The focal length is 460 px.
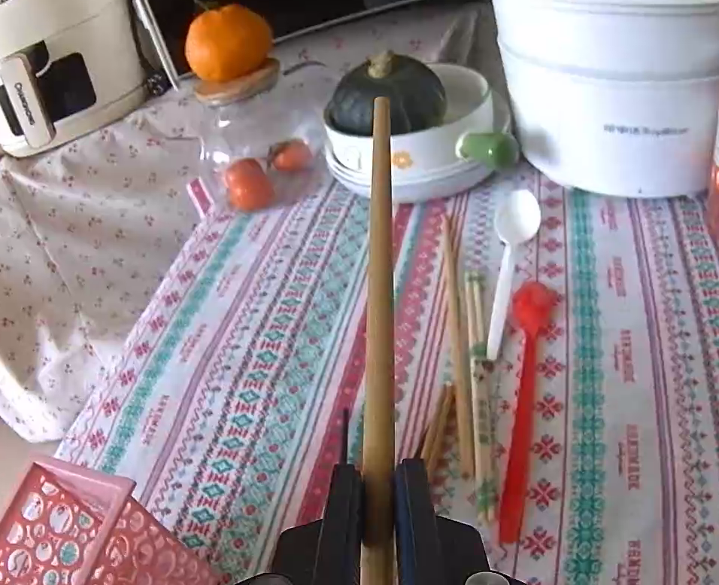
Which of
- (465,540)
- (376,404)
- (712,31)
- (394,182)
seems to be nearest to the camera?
(465,540)

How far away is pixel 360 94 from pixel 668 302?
297 millimetres

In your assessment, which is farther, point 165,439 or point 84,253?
point 84,253

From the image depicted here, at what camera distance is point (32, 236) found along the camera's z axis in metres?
0.669

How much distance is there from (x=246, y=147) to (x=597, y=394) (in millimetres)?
393

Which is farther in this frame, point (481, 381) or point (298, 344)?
point (298, 344)

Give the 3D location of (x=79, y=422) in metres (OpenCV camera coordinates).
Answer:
(-0.224, 0.100, 0.394)

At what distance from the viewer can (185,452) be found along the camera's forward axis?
0.349m

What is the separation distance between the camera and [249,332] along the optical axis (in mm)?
416

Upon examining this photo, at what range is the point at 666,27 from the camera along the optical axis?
0.300 meters

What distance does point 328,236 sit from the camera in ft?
1.586

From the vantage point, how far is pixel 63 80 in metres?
0.583

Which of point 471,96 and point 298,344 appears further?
point 471,96

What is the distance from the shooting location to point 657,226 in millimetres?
391

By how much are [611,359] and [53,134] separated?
62.4cm

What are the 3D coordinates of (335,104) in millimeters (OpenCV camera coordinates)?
(-23, -169, 479)

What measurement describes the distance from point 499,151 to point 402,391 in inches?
7.73

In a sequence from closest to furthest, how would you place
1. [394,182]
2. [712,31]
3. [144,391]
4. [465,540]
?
[465,540], [712,31], [144,391], [394,182]

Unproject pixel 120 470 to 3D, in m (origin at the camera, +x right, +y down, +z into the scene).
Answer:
(-0.167, 0.120, 0.347)

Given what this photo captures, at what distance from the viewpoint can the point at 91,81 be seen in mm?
603

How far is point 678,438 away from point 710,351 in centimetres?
7.2

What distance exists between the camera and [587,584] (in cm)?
22.4

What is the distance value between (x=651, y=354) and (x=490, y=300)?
0.118 metres
